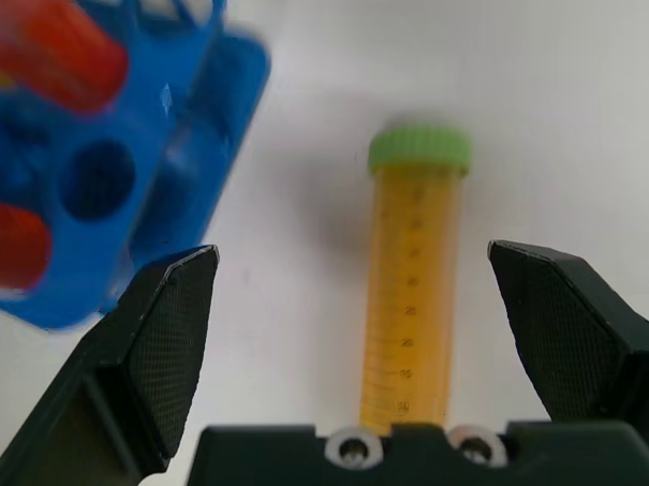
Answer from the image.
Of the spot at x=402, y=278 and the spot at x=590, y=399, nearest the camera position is the spot at x=590, y=399.
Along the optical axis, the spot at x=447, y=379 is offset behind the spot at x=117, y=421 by 0.079 metres.
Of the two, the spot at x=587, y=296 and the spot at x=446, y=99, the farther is the spot at x=446, y=99.
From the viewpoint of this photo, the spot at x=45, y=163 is 0.145 metres away.
